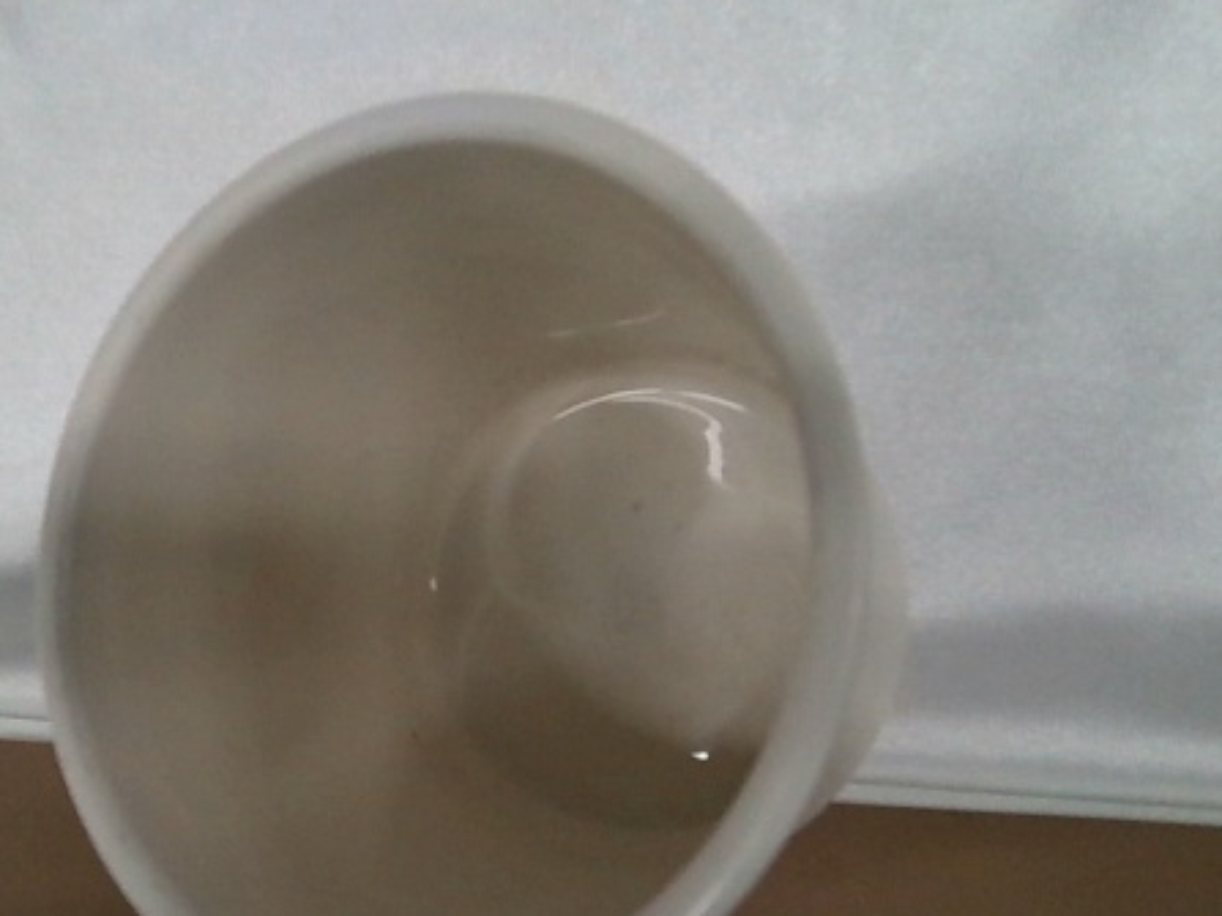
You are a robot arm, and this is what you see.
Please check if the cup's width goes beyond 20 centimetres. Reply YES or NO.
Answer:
NO
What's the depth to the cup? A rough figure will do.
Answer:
19 centimetres
